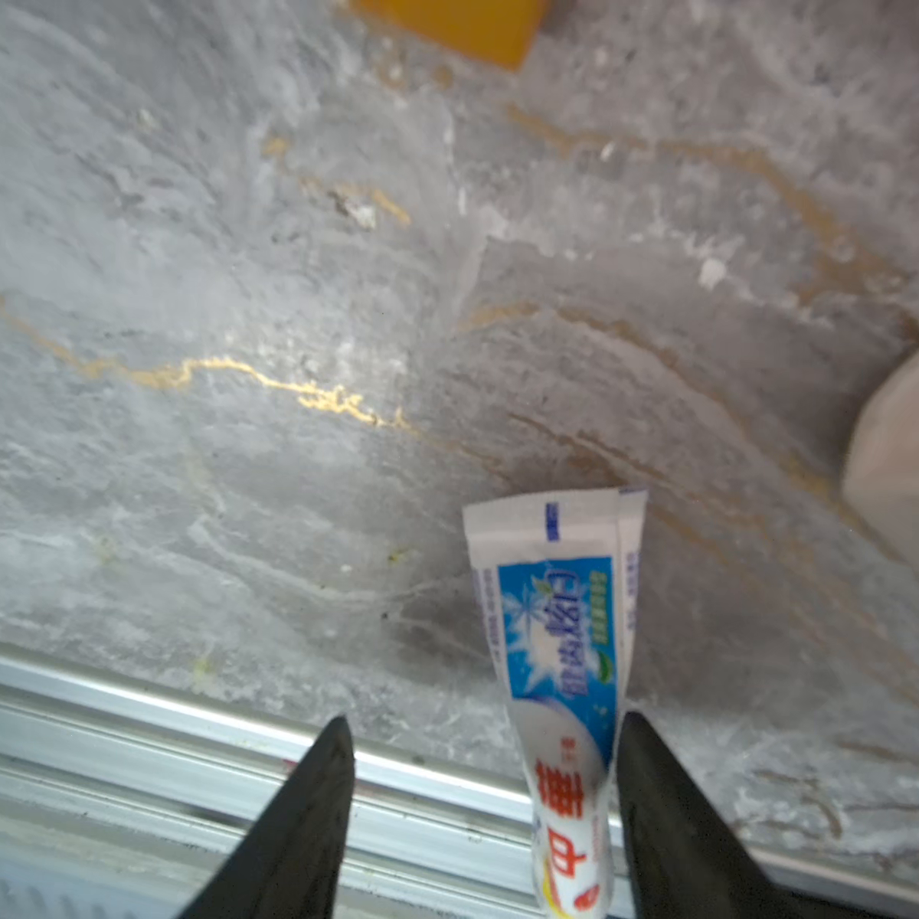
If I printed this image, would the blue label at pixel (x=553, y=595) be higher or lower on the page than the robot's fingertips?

higher

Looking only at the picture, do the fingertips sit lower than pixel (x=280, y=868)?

no

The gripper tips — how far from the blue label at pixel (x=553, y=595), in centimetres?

3.5 centimetres

